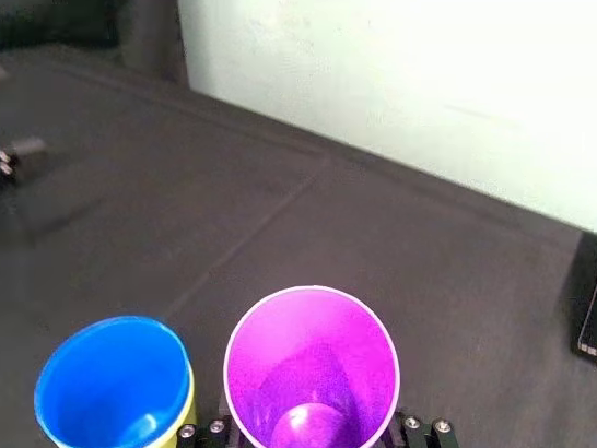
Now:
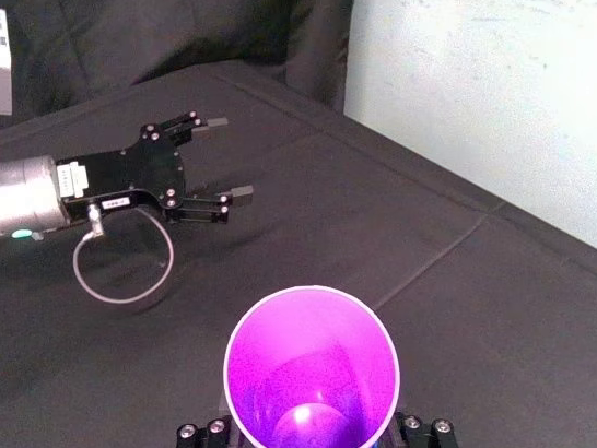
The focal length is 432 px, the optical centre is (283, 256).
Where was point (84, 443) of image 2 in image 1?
out of view
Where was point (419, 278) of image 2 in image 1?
[265, 226]
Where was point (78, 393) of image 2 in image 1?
out of view
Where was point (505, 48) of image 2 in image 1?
[331, 10]
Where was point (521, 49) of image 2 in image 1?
[345, 9]
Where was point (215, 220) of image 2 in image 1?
out of view
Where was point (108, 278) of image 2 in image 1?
out of view
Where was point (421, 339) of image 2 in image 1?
[271, 286]
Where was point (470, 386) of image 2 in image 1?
hidden
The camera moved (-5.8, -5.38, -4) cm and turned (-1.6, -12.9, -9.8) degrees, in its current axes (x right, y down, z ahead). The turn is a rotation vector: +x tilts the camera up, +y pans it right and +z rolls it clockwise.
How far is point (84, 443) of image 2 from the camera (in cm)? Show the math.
In image 1: out of view, so can't triangulate
Depth ≈ 32.5 cm
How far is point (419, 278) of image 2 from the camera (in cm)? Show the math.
In image 1: (265, 226)
Lens distortion: small
Without the rotation = (265, 226) rotated by (1.6, 12.9, 9.8) degrees = (369, 219)
Shift in y = 219 - 278 = -59 px
Pixels from centre = 219 - 256 = -37 px
Depth = (focal length · move down - pixels from centre · move ahead) / shift = (432 · (-5.38) - (-37) · (-4)) / (-59) = (-2324.16 - 148) / (-59) = -2472.16 / (-59) = 41.9 cm
